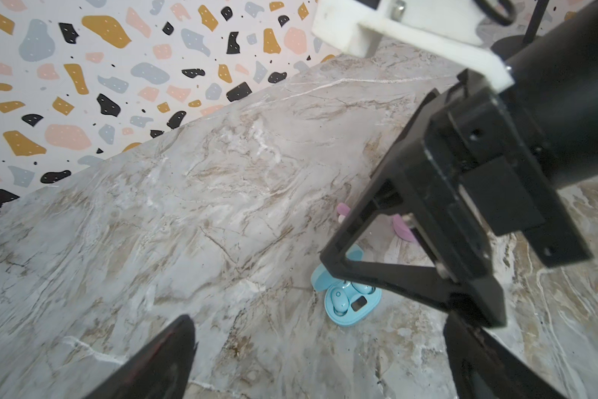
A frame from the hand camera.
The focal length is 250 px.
[request] Tell me how far the end effector's fingertips are from the pale blue charging case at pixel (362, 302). Reply in plain English.
[reply] The distance separating the pale blue charging case from the fingertips is 6.4 inches.
[request] My fingers vs the tiny pale blue glossy earbud at pixel (339, 300): how far apart, left to right? Reply in plain English.
[reply] To be in line with the tiny pale blue glossy earbud at pixel (339, 300), the fingertips should slide 0.9 inches to the right.
[request] Along the direction of approach, how far does the tiny pale blue glossy earbud at pixel (339, 300) lie ahead of the tips? Reply in plain English.
[reply] The fingertips would draw even with the tiny pale blue glossy earbud at pixel (339, 300) after a forward move of 4.3 inches.
